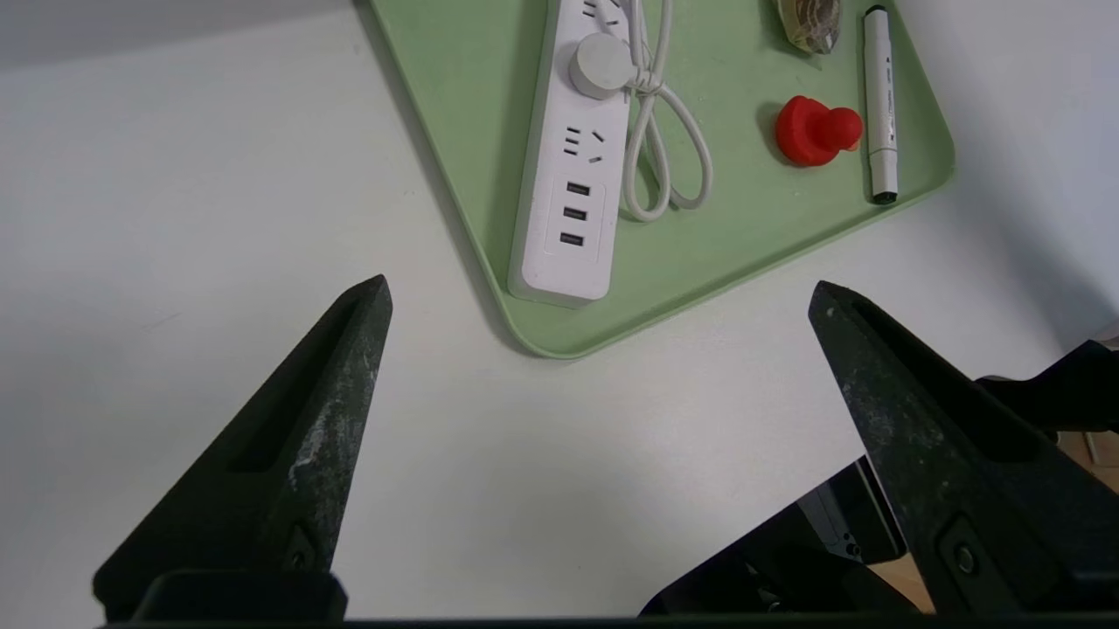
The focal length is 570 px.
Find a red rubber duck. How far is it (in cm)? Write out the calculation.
Location: (813, 131)
Opposite edges: (775, 124), (855, 146)
Size in pixels = √((855 − 775)² + (146 − 124)²) = 83 px
Real size ≈ 5.1 cm
Distance from the camera = focal length × real size / size in pixels = 570 × 5.1 / 83 = 35.0 cm
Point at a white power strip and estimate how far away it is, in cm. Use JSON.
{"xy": [577, 166], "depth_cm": 29.8}
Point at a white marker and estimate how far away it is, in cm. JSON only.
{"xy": [879, 100], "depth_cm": 40.4}
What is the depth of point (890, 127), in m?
0.40
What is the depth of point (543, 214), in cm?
28.9
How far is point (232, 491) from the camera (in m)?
0.07
